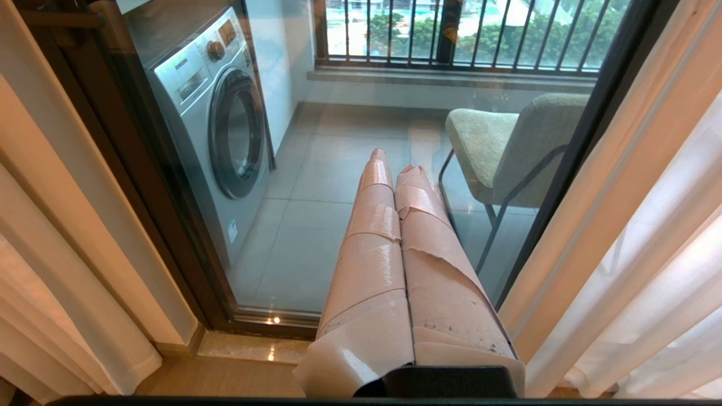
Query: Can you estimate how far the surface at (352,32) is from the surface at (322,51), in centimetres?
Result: 6.7 centimetres or so.
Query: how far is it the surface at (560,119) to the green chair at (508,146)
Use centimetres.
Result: approx 10.8 centimetres
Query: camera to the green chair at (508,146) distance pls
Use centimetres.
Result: Depth: 76.3 centimetres.
